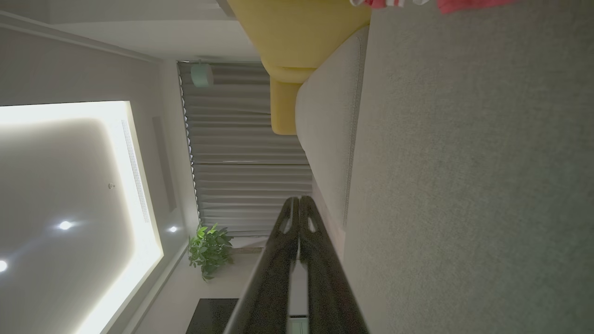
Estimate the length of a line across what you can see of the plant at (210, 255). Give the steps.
Actual size: about 74.5 cm
Opposite edges: (210, 227), (210, 279)
Size in pixels = 279 - 227 = 52 px
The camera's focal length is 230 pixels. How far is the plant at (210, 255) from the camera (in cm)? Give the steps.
Depth = focal length * actual size / size in pixels = 230 * 74.5 / 52 = 329.5 cm
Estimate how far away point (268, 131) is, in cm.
367.4
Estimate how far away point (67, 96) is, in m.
1.910
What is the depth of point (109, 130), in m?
2.445
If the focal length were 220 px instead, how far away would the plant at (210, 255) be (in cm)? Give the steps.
Depth = focal length * actual size / size in pixels = 220 * 74.5 / 52 = 315.2 cm
